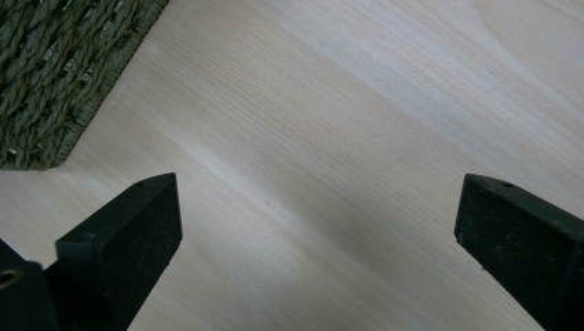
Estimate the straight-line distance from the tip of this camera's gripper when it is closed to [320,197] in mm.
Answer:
39

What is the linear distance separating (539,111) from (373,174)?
0.079 m

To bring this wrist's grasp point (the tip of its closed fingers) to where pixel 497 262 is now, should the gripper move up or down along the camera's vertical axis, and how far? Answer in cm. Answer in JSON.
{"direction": "down", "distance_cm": 1.9}

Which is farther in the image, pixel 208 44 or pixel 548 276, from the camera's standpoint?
pixel 208 44

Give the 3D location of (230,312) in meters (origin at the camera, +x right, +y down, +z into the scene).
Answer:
(-0.032, 0.077, 0.157)

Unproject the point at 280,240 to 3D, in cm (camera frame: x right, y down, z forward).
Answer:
(-0.6, 3.8, 15.3)

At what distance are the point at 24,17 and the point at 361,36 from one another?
138 mm

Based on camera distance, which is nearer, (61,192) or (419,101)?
(419,101)

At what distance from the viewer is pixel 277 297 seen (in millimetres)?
153

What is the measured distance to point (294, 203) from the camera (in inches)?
5.96

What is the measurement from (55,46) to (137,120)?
1.90 inches

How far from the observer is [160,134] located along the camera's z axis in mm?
161

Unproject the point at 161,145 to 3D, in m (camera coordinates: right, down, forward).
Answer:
(-0.070, -0.011, 0.161)

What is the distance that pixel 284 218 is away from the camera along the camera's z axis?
0.152m

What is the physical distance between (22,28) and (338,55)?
129 millimetres

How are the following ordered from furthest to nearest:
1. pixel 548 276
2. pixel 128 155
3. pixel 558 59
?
pixel 128 155 > pixel 558 59 > pixel 548 276

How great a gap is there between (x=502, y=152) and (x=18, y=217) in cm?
26.2

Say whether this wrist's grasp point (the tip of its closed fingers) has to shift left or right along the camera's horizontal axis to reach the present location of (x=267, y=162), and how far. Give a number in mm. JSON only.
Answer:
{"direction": "left", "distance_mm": 21}

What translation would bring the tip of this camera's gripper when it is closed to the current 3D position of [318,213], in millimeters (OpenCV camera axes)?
(5, 17, 37)

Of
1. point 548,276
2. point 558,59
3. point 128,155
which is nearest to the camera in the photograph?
point 548,276

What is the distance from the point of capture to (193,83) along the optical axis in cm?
15.8

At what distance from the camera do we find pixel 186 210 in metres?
0.159

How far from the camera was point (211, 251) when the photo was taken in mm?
158

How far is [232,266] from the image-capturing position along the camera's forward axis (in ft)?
0.512

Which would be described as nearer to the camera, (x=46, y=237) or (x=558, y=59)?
(x=558, y=59)

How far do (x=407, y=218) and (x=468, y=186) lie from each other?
61 millimetres

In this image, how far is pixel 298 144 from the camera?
151mm
